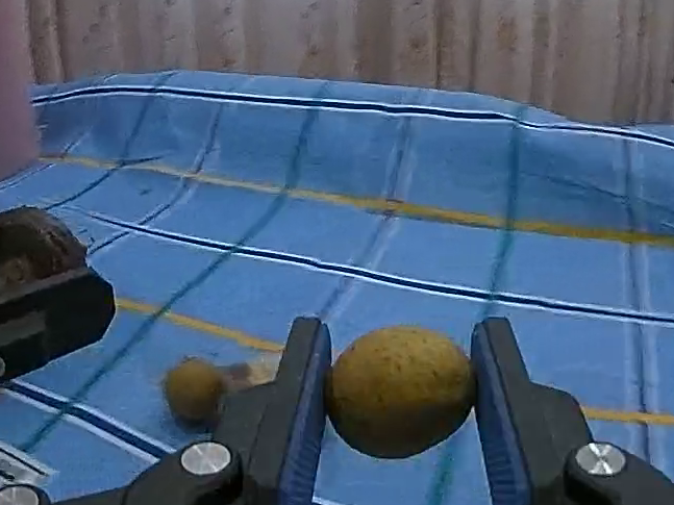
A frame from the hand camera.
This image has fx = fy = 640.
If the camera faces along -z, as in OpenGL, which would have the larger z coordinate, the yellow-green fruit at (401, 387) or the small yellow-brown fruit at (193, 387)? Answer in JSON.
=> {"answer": "the yellow-green fruit"}
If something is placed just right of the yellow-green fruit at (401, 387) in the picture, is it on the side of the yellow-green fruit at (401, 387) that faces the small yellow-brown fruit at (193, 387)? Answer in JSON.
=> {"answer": "no"}
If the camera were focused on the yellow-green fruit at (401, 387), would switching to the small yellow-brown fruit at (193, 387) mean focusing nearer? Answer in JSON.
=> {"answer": "no"}
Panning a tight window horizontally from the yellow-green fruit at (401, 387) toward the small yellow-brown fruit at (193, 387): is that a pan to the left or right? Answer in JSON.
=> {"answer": "left"}
